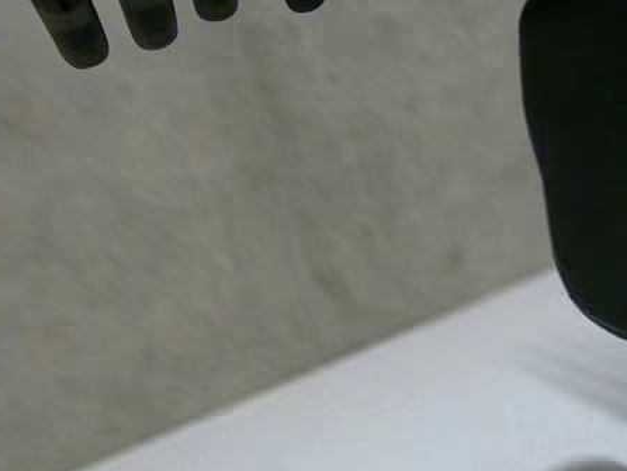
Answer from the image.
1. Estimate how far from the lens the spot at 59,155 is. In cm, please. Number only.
61.4
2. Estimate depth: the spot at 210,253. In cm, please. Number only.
67.0
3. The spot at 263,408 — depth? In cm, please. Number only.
66.1
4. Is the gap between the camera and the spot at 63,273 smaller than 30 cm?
No.
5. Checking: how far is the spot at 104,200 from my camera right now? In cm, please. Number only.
63.1
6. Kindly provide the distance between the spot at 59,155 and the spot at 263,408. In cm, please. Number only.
37.2
